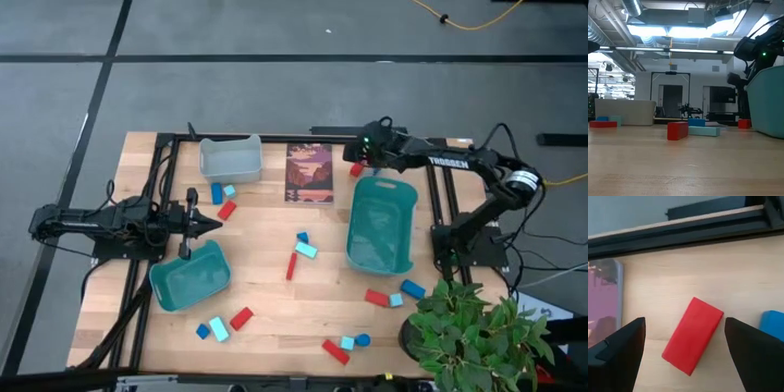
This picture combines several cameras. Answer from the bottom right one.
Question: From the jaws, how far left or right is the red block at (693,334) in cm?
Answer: right by 0.9cm

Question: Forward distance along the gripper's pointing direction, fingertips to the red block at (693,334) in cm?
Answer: 2.8cm

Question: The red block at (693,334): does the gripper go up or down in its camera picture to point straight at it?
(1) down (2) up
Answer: (1)

